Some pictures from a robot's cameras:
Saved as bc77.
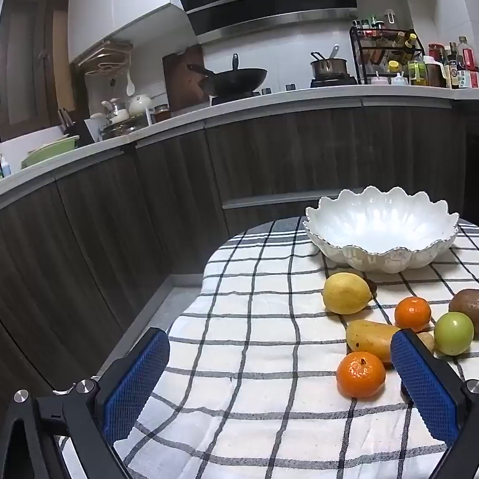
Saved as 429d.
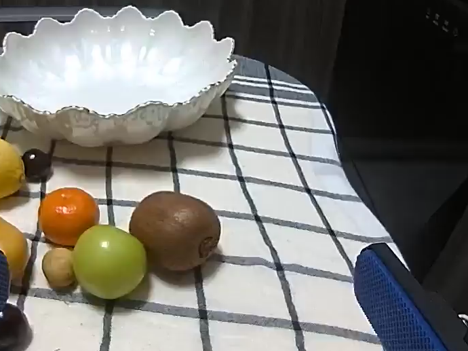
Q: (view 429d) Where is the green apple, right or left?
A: left
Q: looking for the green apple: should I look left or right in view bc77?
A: right
